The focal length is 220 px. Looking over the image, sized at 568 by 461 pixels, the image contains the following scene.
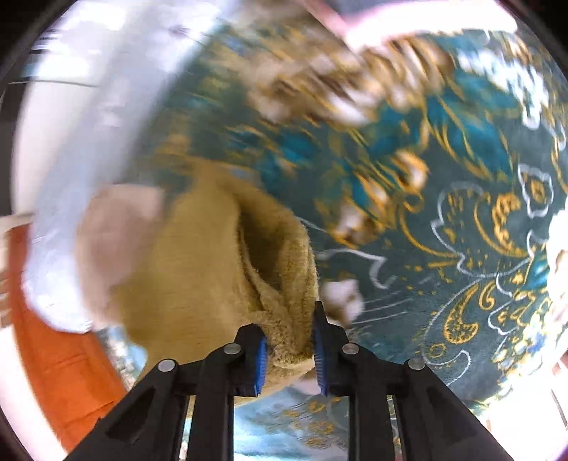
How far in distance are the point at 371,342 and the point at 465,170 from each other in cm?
18.2

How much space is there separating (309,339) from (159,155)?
0.380 m

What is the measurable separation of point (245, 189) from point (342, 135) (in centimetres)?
10.7

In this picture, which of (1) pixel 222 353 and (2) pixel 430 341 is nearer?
(1) pixel 222 353

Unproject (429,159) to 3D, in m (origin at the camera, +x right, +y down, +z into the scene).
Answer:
(0.121, -0.072, 0.146)

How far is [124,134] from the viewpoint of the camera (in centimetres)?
33.3

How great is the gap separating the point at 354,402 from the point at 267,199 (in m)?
0.181

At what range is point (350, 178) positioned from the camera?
182 millimetres

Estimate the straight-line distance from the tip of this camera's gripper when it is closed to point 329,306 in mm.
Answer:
88

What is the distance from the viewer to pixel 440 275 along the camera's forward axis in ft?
0.501

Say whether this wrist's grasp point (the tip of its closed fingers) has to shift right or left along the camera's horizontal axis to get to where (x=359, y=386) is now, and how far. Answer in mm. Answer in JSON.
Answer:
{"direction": "right", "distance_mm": 22}

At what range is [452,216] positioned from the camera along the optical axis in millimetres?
143

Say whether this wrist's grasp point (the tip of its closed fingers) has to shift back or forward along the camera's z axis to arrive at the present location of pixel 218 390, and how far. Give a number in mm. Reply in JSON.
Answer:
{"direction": "back", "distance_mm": 74}

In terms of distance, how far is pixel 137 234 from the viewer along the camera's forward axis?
0.305m

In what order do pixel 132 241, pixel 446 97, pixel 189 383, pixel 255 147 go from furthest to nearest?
pixel 132 241
pixel 255 147
pixel 446 97
pixel 189 383

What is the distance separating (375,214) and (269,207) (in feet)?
0.313

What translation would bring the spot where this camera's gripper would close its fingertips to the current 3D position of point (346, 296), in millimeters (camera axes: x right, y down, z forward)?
(55, 12, 66)

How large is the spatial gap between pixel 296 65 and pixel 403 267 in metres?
0.240

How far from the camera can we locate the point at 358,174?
0.584ft

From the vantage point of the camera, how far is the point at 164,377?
0.187 ft

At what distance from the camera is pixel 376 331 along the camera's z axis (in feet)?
0.603

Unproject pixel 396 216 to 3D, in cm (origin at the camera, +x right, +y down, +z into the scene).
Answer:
(9.3, -2.4, 16.7)

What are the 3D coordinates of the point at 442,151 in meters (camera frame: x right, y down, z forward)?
(0.134, -0.079, 0.139)

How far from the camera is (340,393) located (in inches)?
2.48

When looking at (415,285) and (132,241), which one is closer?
(415,285)

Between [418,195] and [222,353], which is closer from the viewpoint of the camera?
[222,353]

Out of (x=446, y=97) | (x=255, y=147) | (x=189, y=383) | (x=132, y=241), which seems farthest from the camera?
(x=132, y=241)
